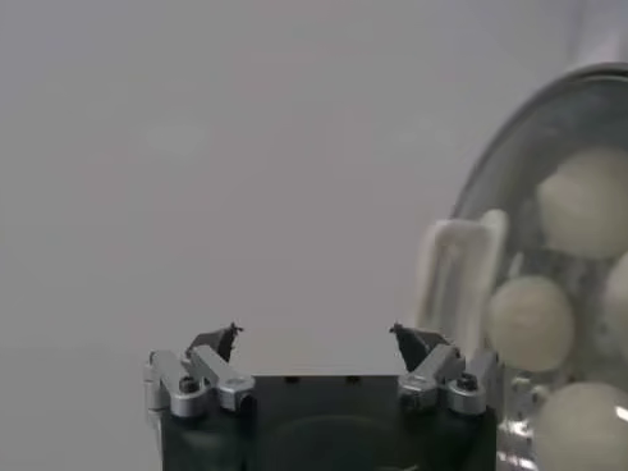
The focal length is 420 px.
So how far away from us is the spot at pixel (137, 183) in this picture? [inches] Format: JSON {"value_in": 21.9}
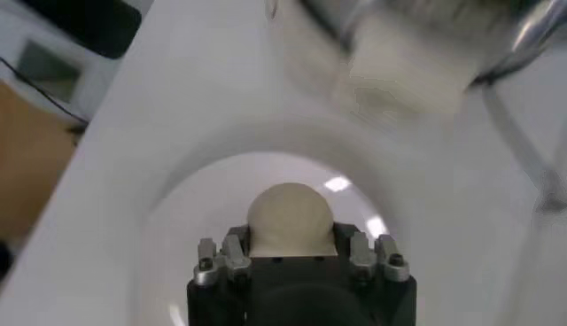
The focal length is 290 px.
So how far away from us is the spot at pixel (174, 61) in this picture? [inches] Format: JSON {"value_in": 14.4}
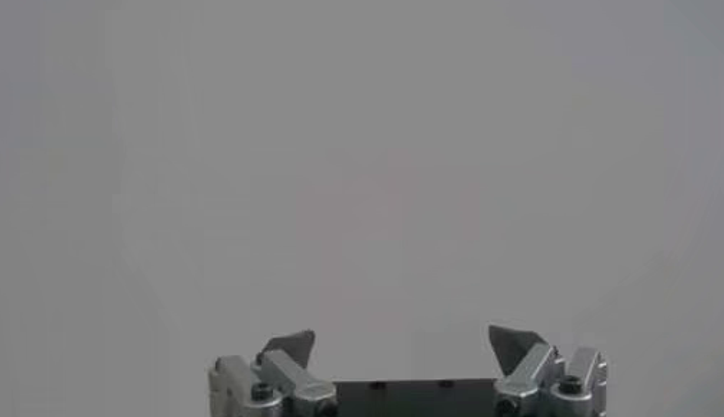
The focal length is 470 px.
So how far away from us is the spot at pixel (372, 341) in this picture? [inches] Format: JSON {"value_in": 16.7}
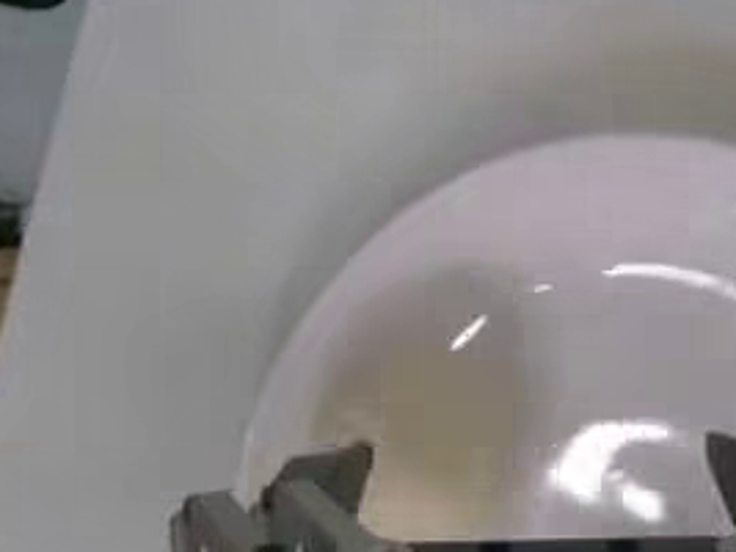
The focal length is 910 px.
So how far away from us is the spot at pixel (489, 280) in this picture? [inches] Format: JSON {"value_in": 14.0}
